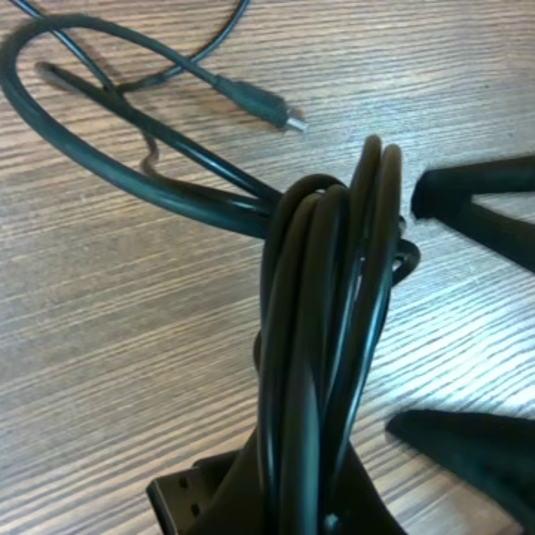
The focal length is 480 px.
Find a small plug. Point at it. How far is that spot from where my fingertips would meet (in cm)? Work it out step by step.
Where the fingertips would meet: at (299, 439), depth ≈ 9.5 cm
Small plug: at (262, 103), depth ≈ 22.7 cm
Ahead = object depth - fingertip depth = 22.7 - 9.5 = 13.2 cm
Right of the fingertips ≈ -1.9 cm
Down from the fingertips ≈ -11.2 cm
Straight-line distance = √(ahead² + right² + down²) = √(13.2² + (-1.9)² + (-11.2)²) = 17.4 cm
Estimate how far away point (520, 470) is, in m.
0.091
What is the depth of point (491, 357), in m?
0.332
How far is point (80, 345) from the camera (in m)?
0.208
